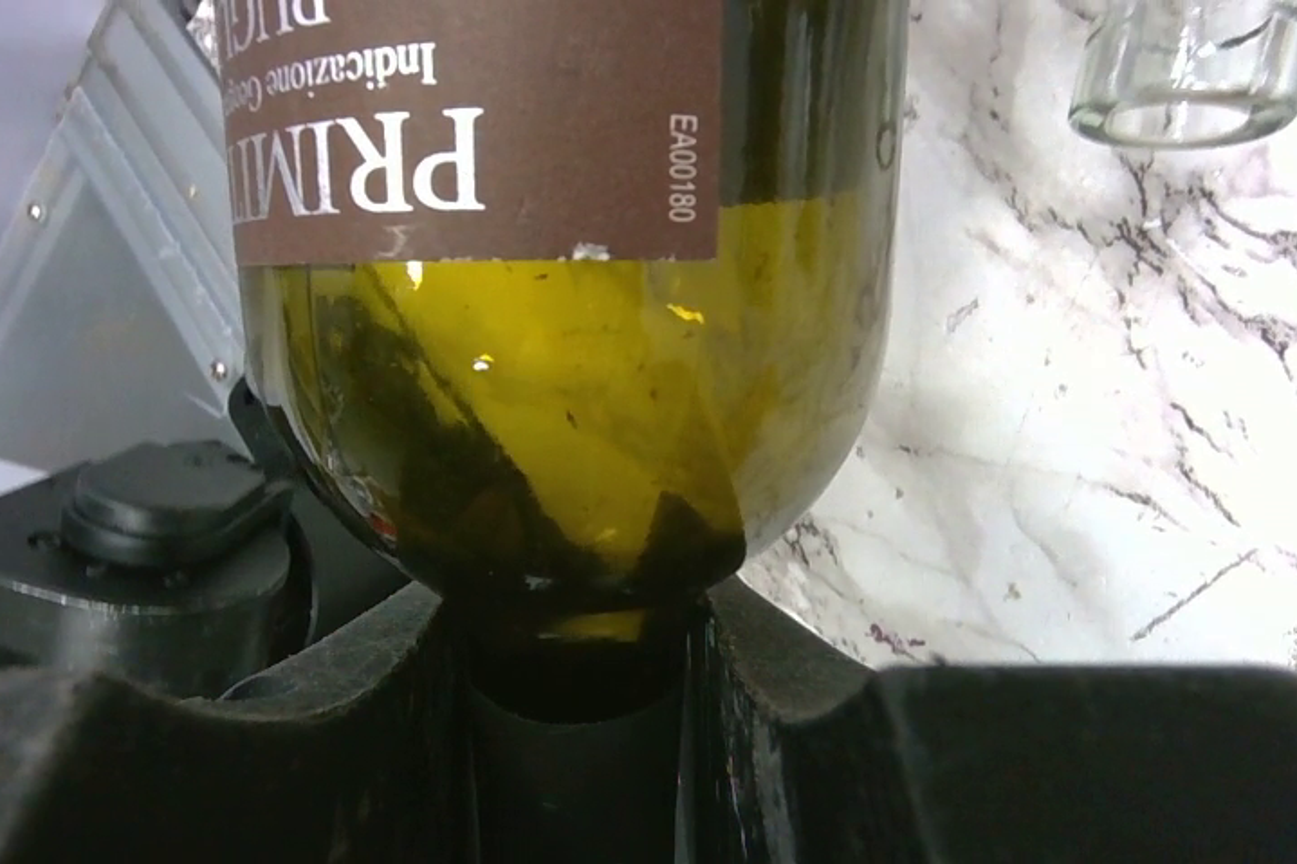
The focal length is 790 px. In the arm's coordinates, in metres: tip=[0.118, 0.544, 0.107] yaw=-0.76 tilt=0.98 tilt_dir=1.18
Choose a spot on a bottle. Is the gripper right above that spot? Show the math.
Bottle: pixel (572, 361)
Going straight down, the gripper lands at: (748, 504)
Error right in the image ≈ 0.039 m (measured parallel to the ground, though from here the point appears left of the landing spot)
Error up in the image ≈ 0.026 m
Image right, in the arm's axes = (cos(yaw), sin(yaw)) = (cos(-0.76), sin(-0.76)) = (0.725, -0.689)
Image up, in the arm's axes = (-sin(yaw), cos(yaw)) = (0.689, 0.725)
Move = error right * image right + error up * image up = 0.039 * (0.725, -0.689) + 0.026 * (0.689, 0.725) = (0.046, -0.008) m
Goal = tip + move = (0.118, 0.544) + (0.046, -0.008) = (0.164, 0.536) m
Length of the move = sqrt(0.046^2 + (-0.008)^2) = 0.047 m
Lined up (within 0.02 m)? 0.047 >= 0.02, so no
